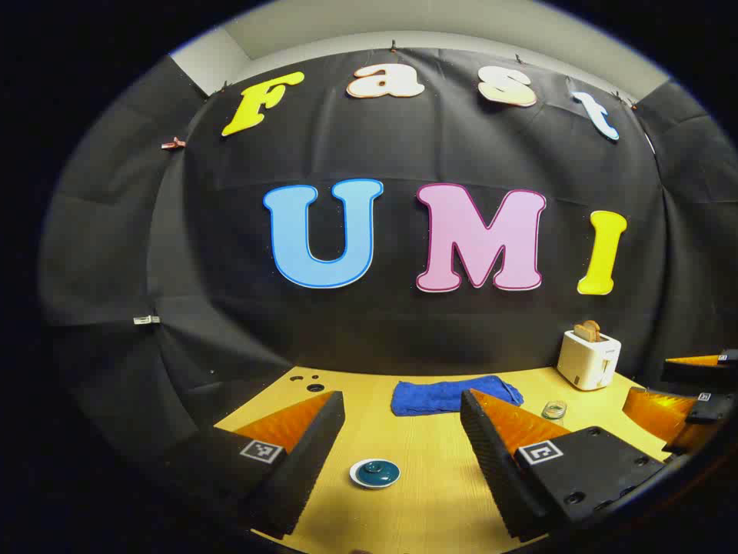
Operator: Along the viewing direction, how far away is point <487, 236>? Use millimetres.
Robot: around 561mm
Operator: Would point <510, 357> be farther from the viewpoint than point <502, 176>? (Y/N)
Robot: Y
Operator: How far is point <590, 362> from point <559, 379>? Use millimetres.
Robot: around 149mm
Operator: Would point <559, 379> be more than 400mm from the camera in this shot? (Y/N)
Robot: Y
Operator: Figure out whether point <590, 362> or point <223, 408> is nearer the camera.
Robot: point <590, 362>
